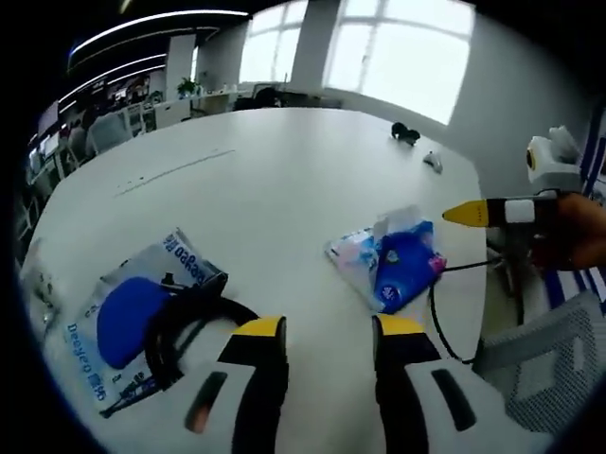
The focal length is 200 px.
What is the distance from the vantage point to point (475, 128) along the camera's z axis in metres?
1.363

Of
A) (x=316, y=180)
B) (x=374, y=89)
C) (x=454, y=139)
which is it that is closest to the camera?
(x=316, y=180)

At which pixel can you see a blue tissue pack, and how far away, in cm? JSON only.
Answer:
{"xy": [393, 268], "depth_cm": 20.3}

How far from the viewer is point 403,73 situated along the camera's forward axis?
1.589 metres

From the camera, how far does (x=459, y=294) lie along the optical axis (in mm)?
214

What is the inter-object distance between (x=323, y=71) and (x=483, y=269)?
9.626 ft

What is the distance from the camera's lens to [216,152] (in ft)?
1.306

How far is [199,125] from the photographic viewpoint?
0.601 meters

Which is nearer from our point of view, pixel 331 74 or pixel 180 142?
pixel 180 142

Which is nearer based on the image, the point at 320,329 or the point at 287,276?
the point at 320,329

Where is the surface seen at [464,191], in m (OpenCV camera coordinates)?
(0.475, -0.140, 0.539)

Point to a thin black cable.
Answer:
[435,317]

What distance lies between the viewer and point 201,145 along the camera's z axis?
17.01 inches

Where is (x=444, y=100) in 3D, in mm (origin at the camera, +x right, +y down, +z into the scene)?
(1289, -1403, 1475)

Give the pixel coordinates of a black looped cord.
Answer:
[194,317]

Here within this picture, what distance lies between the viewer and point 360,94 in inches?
80.45

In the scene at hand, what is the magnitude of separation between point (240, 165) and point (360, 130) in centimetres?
67.4

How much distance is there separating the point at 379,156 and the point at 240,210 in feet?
1.503

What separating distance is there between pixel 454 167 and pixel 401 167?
19.37 inches

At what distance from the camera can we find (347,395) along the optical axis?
11.9 cm
